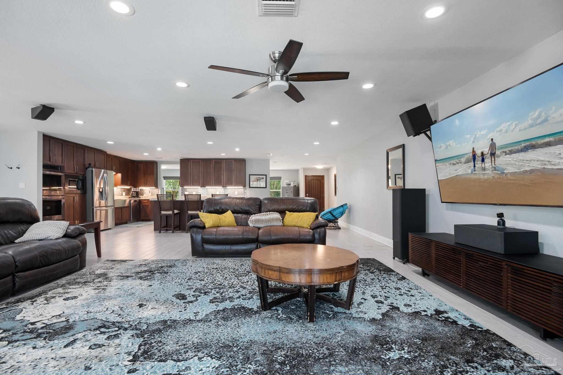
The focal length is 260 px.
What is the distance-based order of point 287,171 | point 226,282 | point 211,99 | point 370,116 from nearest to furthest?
point 226,282 → point 211,99 → point 370,116 → point 287,171

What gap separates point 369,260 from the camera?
3.90 metres

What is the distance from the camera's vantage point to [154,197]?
10352mm

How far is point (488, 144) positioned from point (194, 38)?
2921 millimetres

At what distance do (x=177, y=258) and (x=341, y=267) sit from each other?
9.87 feet

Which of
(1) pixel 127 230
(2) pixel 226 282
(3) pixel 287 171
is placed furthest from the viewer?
(3) pixel 287 171

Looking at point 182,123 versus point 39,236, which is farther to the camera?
point 182,123

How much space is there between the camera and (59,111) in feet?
13.7

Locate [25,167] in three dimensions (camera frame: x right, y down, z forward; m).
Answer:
(-5.37, -0.41, 5.44)

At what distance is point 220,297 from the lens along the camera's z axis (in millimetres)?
2479

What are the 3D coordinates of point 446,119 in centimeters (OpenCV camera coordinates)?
(196, -81, 306)

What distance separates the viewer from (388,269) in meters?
3.40

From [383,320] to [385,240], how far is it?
10.9 feet

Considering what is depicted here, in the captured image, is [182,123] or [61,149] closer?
[182,123]

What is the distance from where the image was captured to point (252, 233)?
4.08 m

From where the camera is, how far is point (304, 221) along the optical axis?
14.5ft

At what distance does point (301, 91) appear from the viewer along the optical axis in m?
3.35

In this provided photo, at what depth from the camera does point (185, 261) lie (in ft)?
12.6

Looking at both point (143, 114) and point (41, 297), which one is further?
point (143, 114)

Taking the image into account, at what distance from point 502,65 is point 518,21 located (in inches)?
30.3

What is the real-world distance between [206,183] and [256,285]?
7184 millimetres

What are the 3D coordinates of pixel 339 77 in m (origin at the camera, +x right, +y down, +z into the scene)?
(0.54, -1.02, 2.40)

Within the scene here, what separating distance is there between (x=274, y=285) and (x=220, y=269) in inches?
34.6
